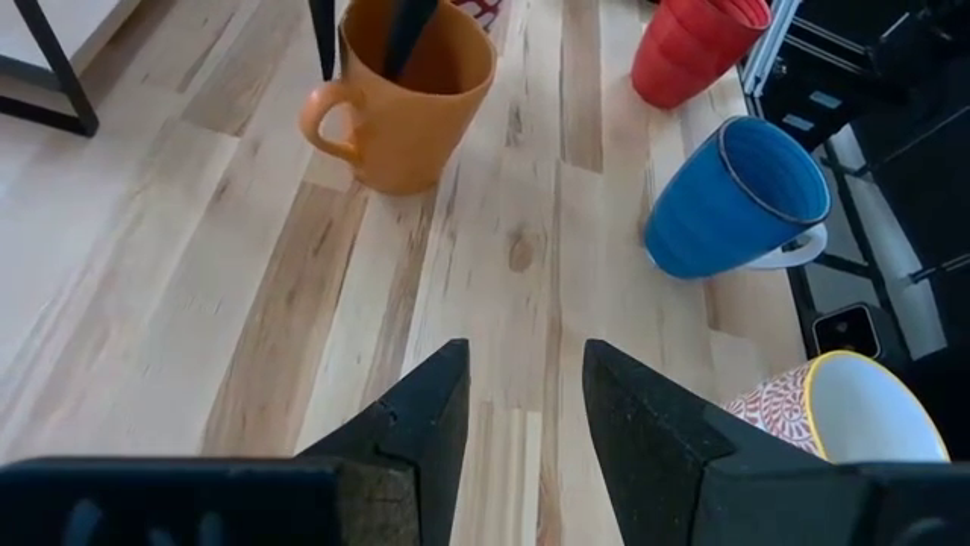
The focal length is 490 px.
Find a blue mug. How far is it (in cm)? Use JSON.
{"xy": [746, 199], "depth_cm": 29.6}
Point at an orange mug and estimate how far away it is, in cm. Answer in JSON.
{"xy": [413, 112], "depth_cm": 26.1}
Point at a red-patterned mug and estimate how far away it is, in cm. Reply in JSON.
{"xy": [837, 407], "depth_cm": 25.4}
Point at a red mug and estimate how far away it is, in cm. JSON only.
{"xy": [702, 32], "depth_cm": 41.1}
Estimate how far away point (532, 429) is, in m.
0.289
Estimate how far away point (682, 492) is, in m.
0.066
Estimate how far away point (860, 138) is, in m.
2.456
